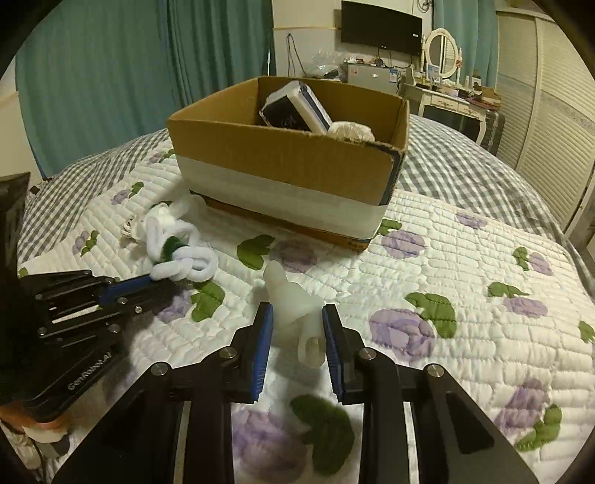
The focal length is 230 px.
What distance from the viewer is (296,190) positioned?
0.576ft

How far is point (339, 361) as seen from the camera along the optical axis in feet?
0.252

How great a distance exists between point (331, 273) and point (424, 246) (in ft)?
0.339

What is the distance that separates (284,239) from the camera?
0.707 ft

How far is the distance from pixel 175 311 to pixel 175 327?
0.053 ft

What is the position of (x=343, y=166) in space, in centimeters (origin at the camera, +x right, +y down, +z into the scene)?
(3.1, -5.6, 14.6)

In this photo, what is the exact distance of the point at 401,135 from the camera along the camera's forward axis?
17.1 cm

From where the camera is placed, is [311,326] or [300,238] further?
[300,238]

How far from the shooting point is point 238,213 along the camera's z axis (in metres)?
0.229

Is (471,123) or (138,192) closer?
(138,192)

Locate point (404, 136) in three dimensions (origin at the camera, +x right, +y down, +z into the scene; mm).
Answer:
(85, -90, 152)

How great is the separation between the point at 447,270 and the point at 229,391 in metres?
0.201

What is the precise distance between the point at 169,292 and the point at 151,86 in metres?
1.917

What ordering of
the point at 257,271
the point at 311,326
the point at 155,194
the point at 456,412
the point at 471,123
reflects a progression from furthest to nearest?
the point at 471,123
the point at 155,194
the point at 257,271
the point at 311,326
the point at 456,412

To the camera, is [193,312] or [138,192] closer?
[193,312]

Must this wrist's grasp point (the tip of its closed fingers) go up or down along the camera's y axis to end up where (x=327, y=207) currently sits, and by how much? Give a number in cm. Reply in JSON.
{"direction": "up", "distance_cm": 7.0}

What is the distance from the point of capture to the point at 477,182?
262 mm

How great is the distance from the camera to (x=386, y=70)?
1.203 metres

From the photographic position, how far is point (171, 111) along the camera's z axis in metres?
1.519

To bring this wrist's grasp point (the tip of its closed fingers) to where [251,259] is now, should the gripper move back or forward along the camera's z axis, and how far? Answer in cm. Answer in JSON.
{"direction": "forward", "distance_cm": 7.0}

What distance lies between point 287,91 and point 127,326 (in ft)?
0.860

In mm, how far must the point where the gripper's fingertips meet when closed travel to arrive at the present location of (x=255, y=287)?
62

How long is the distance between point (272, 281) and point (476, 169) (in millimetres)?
365

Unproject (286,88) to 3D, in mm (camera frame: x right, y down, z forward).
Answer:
(-13, -178, 208)

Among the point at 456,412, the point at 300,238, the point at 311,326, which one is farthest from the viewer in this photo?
the point at 300,238

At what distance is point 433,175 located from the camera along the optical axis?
0.281 m

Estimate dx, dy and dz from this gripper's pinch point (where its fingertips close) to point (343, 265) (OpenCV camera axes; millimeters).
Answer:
(38, -22, 70)
